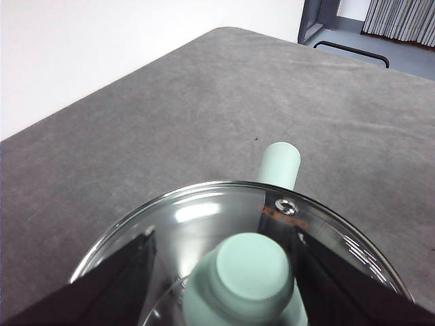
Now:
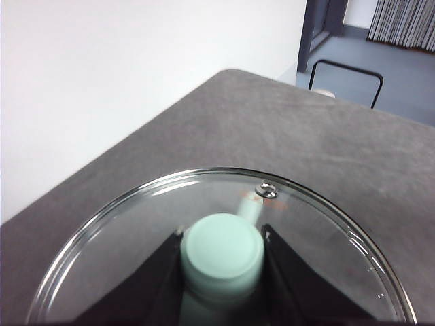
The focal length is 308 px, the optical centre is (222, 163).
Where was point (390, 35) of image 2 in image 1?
[385, 29]
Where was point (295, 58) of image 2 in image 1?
[295, 35]
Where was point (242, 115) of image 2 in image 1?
[244, 74]
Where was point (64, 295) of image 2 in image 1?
out of view
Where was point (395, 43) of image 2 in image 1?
[390, 37]
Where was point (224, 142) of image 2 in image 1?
[223, 104]
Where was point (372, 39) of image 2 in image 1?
[367, 32]
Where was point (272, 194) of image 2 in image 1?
moved
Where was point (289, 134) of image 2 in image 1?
[307, 96]
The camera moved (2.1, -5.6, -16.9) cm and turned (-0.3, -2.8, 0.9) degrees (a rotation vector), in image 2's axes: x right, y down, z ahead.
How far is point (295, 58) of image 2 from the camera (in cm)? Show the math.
Match in image 1: (295, 35)
Lens distortion: small
Without the rotation = (295, 35) rotated by (0.3, 2.8, -0.9) degrees = (309, 30)
Disparity in y = 30 - 58 = -28 px
Pixels from centre = 30 - 163 = -133 px
Depth = (focal length × move down - pixels from centre × move ahead) / disparity = (308 × (-5.6) - (-133) × (-16.9)) / (-28) = (-1724.8 - 2247.7) / (-28) = -3972.5 / (-28) = 141.9 cm
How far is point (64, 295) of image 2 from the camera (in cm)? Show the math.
Match in image 1: out of view, so can't triangulate
Depth ≈ 14.1 cm
